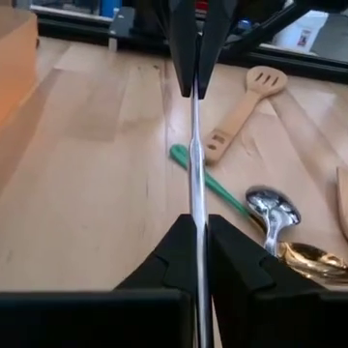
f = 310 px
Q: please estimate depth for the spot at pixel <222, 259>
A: ~7.6 centimetres
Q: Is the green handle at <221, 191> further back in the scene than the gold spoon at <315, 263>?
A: yes
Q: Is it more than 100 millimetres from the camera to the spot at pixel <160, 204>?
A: yes
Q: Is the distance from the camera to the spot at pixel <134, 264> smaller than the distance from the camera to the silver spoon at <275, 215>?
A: yes
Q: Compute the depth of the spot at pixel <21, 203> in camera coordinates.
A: ~21.6 centimetres
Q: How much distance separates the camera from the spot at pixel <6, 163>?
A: ~24.6 centimetres
